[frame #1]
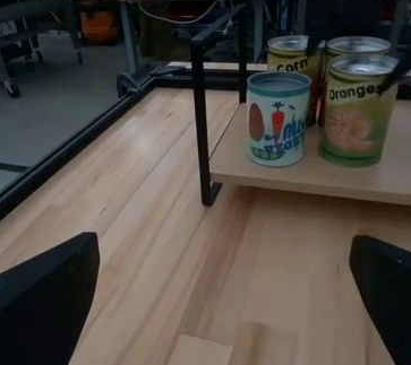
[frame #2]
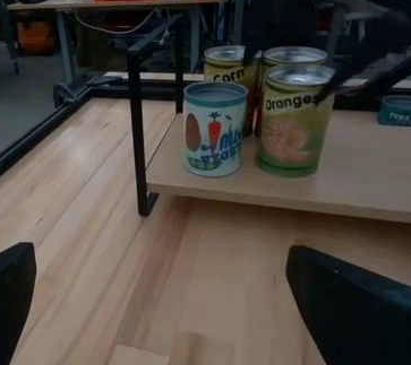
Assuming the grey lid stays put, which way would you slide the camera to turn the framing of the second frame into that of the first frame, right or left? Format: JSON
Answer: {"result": "left"}
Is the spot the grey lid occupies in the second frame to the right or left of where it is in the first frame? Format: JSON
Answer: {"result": "left"}
